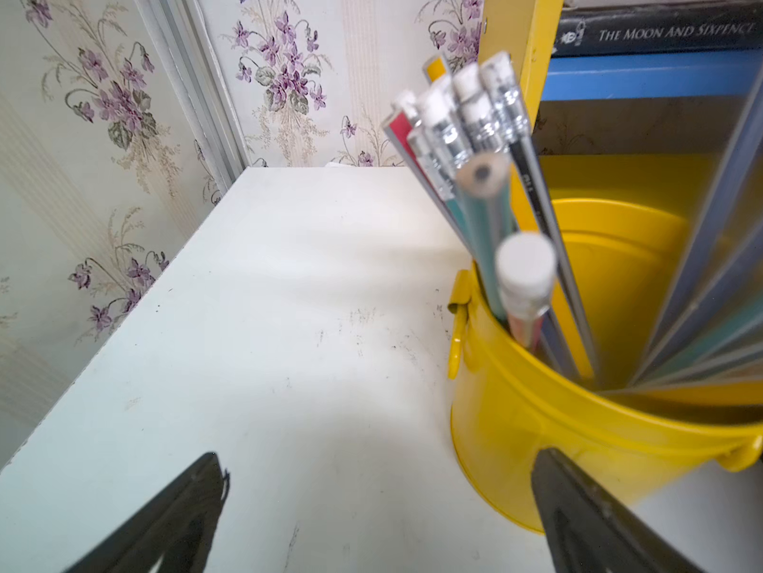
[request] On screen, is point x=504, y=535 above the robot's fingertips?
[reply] no
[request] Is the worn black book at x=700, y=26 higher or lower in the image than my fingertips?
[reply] higher
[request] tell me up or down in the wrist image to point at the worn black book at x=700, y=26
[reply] up
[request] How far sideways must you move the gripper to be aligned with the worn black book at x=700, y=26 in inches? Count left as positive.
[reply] -6.0
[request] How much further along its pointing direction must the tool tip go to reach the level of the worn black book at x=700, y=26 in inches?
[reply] 5.0
